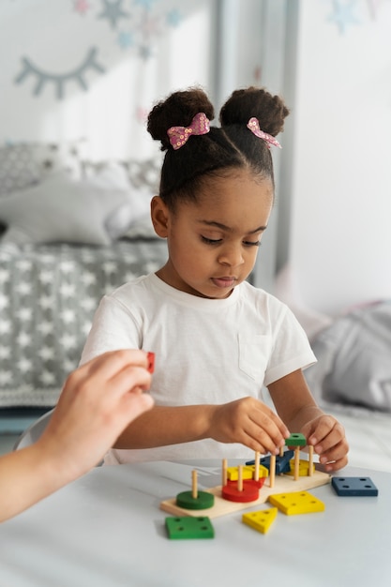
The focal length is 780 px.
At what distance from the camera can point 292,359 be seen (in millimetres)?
1212

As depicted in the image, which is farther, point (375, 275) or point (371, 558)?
point (375, 275)

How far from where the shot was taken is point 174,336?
1188 mm

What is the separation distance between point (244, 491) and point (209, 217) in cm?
41

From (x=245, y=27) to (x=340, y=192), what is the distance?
1.01 metres

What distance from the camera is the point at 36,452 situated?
65 centimetres

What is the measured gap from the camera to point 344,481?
0.89 meters

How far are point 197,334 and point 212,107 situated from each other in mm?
345

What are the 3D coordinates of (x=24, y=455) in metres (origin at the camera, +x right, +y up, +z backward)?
(-0.14, -0.14, -0.66)

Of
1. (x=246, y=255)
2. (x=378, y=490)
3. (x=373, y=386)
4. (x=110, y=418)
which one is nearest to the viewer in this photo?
(x=110, y=418)

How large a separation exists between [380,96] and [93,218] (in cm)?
122

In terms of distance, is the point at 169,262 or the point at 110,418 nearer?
the point at 110,418

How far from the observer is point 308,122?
319 cm

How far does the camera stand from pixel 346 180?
10.3 ft

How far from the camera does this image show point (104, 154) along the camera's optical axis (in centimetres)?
411

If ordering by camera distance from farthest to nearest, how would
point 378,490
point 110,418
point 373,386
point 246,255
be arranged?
point 373,386, point 246,255, point 378,490, point 110,418

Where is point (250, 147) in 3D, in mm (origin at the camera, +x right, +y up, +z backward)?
(80, 211, -1133)

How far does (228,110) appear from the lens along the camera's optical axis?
1.20m

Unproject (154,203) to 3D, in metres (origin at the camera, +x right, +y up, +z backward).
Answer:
(-0.06, 0.14, -1.20)

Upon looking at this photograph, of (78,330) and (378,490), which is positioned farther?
(78,330)

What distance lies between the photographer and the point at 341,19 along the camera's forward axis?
10.1 ft

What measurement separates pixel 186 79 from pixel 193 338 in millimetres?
3204

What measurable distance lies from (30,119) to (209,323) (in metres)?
3.07
